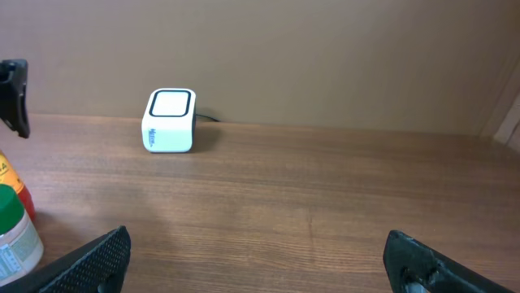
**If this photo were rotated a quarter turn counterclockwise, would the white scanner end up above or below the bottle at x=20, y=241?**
above

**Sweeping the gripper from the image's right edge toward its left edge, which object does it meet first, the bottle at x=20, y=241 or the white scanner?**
the white scanner

